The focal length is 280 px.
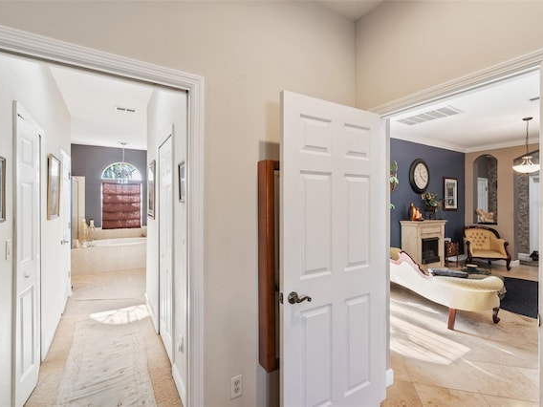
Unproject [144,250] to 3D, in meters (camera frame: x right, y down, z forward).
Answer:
(-2.78, 1.04, 6.08)

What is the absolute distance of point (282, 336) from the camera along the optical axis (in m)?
1.47

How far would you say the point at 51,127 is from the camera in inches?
111

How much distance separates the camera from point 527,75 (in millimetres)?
1381

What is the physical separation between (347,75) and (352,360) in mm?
1916

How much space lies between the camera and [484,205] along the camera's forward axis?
287 inches

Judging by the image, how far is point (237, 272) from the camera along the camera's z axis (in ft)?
5.18

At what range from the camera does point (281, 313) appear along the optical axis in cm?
148

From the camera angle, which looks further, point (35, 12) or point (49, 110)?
point (49, 110)

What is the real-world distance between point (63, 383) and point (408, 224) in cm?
566

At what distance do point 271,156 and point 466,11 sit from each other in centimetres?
125

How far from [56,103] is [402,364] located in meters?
4.44

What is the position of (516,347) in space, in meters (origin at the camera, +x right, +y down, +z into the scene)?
(2.39, 1.41, 2.84)

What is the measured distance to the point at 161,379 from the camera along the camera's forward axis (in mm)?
2293

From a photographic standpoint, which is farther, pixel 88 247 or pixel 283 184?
pixel 88 247

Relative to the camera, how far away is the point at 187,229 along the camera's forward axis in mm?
1454

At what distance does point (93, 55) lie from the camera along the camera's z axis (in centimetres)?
120

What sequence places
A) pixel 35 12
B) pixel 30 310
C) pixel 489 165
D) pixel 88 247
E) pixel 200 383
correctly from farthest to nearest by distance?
pixel 489 165
pixel 88 247
pixel 30 310
pixel 200 383
pixel 35 12

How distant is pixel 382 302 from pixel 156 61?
2.02 m

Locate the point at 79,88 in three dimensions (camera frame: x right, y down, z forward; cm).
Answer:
(-221, -132, 317)

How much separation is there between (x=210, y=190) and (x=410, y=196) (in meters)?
5.49

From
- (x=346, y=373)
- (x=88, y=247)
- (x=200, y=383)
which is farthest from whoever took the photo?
(x=88, y=247)
